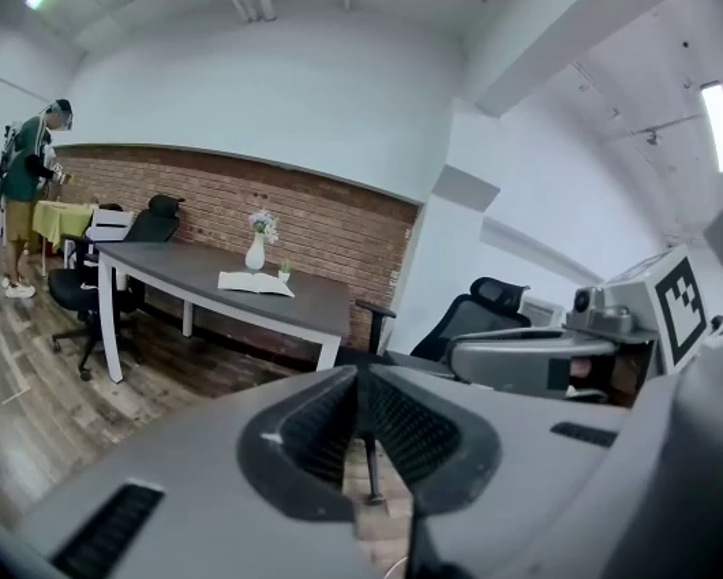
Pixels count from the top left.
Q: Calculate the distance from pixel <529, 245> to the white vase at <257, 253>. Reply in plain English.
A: The white vase at <257, 253> lies at a distance from pixel <529, 245> of about 206.1 centimetres.
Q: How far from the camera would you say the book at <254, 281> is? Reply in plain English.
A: The book at <254, 281> is at a depth of 82.4 centimetres.
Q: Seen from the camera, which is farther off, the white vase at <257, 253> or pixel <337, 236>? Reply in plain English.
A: Between the white vase at <257, 253> and pixel <337, 236>, the one lying at greater depth is pixel <337, 236>.
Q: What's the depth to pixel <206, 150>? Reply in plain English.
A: Pixel <206, 150> sits 109.2 centimetres from the camera.
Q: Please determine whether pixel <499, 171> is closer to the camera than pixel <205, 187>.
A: yes
